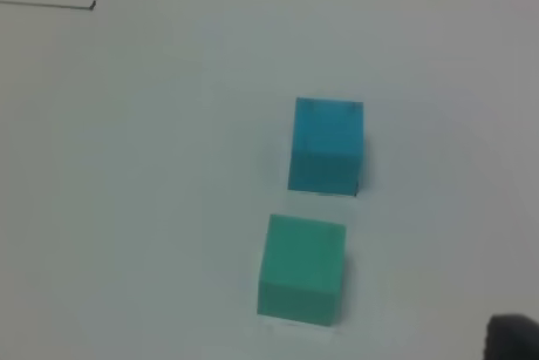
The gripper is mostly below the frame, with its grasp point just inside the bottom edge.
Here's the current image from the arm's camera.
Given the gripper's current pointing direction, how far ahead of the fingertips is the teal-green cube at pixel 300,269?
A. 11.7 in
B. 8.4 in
B.
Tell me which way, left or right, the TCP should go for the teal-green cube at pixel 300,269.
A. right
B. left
A.
